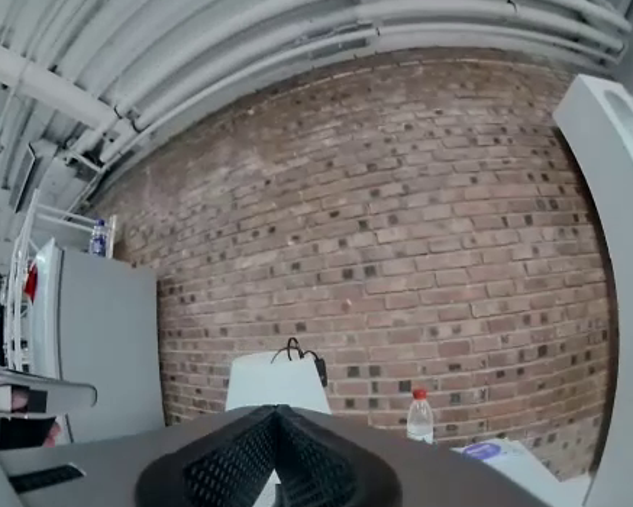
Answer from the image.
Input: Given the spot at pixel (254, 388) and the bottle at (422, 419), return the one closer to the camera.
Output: the spot at pixel (254, 388)
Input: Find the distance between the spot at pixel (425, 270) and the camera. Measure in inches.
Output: 29 in
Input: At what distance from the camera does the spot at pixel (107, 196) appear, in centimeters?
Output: 146 cm
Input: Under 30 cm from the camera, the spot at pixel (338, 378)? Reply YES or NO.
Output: NO
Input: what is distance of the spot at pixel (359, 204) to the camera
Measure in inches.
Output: 34 in
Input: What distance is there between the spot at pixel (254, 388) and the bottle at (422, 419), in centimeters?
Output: 42 cm
